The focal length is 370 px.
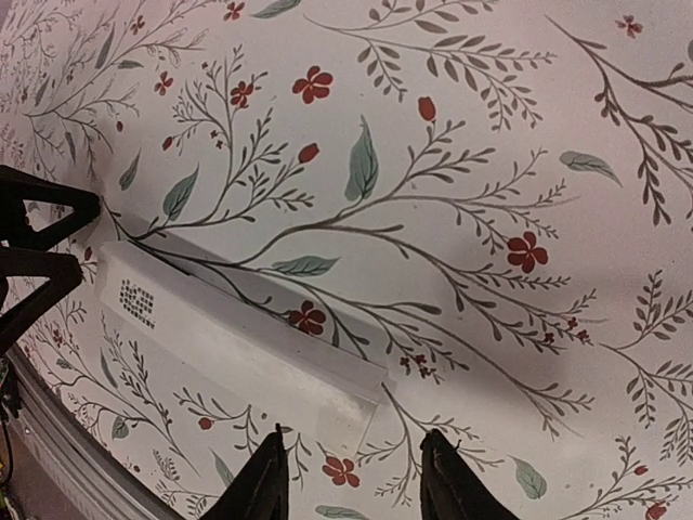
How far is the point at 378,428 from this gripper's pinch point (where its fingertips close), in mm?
52

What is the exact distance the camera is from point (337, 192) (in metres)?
0.139

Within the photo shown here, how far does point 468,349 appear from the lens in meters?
0.127

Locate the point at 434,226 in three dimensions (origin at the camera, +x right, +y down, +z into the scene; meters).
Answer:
(0.031, -0.011, 0.128)

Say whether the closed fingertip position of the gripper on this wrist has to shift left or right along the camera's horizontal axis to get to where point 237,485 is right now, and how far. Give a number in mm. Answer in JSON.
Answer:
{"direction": "left", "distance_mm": 25}

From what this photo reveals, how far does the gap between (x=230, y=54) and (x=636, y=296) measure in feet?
0.656

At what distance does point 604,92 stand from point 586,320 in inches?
3.25

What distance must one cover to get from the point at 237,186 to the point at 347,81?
0.064 meters

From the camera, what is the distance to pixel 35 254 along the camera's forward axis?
0.122 m

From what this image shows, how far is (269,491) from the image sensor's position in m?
0.072

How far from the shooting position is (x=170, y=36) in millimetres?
165

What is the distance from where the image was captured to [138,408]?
0.641 ft

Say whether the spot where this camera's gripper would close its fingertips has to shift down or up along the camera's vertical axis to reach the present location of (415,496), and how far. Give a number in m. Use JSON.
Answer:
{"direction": "down", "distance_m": 0.053}

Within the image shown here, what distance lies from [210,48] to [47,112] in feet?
0.632

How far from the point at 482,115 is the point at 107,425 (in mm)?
299

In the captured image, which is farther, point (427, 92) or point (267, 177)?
point (267, 177)

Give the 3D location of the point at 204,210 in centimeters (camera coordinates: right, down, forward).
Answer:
(-6.7, -2.2, 16.2)

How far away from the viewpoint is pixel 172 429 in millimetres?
185

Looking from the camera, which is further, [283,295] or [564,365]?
[283,295]

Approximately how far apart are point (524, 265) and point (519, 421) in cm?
6.0

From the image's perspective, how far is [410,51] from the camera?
0.410 feet

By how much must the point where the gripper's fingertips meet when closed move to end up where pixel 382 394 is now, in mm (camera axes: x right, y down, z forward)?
(12, 2, 46)

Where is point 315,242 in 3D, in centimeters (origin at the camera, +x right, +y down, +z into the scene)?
(-1.3, -0.6, 14.4)

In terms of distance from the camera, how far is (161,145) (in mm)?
170

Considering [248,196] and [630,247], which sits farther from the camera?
[248,196]
